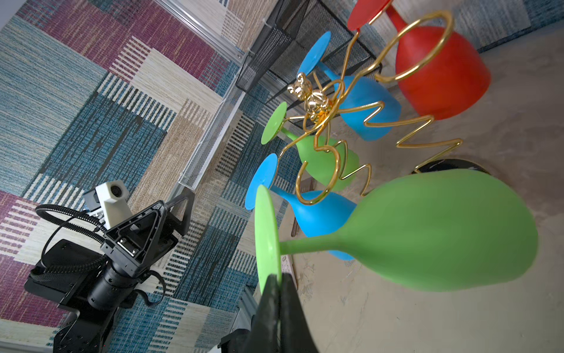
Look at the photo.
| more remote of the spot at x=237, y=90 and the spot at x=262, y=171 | The spot at x=237, y=90. |
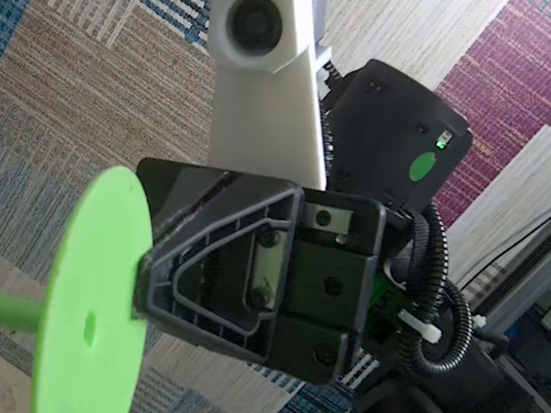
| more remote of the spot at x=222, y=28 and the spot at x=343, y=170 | The spot at x=343, y=170. |
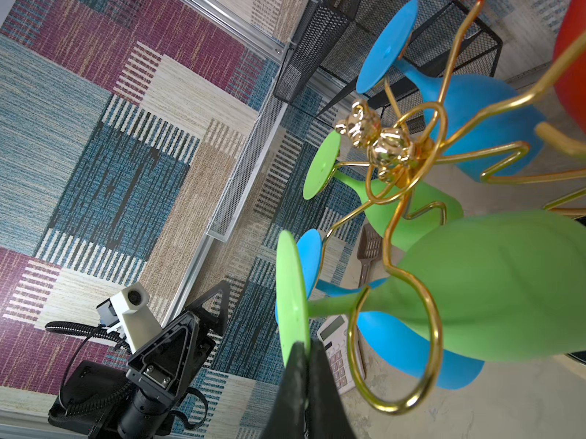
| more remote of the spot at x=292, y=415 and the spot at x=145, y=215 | The spot at x=145, y=215. |
